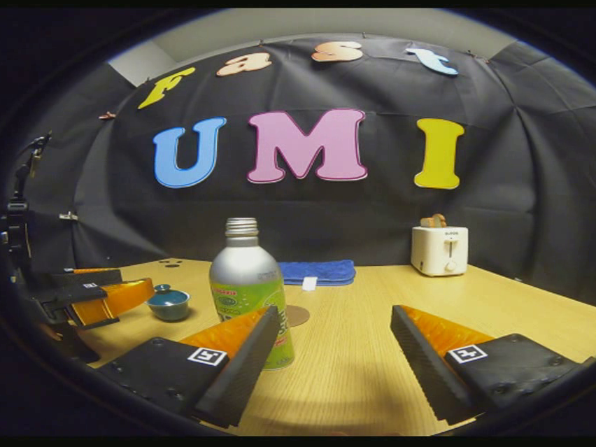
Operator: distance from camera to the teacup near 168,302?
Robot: 10 inches.
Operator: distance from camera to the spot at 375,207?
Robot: 24 inches.
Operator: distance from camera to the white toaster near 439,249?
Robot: 17 inches.
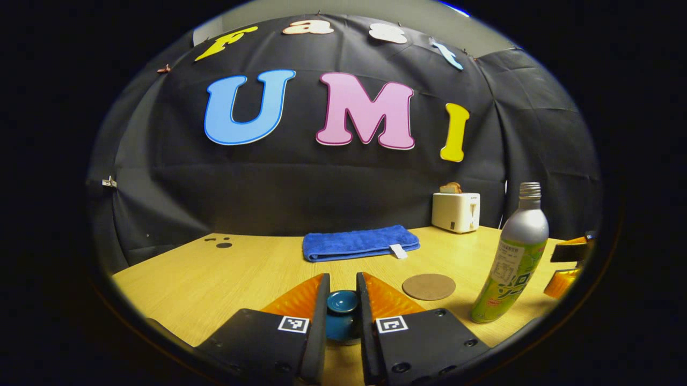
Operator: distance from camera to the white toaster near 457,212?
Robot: 21 inches.
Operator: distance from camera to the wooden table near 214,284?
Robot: 9 inches.
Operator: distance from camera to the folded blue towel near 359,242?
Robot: 19 inches.
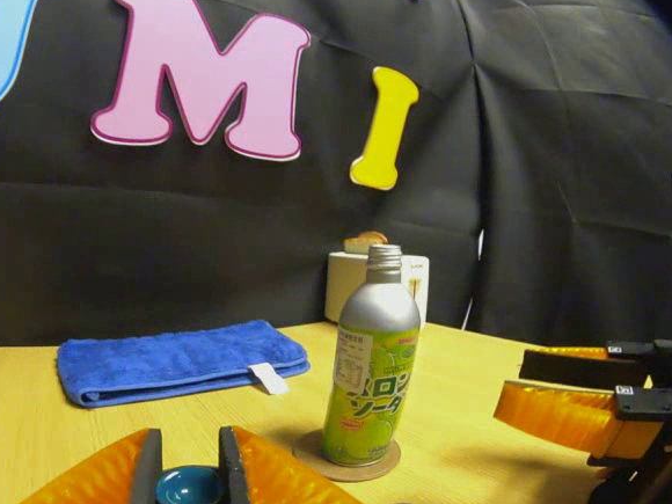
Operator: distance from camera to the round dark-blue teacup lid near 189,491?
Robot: 4 inches.
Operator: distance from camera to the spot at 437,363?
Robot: 22 inches.
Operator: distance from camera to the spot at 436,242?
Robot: 36 inches.
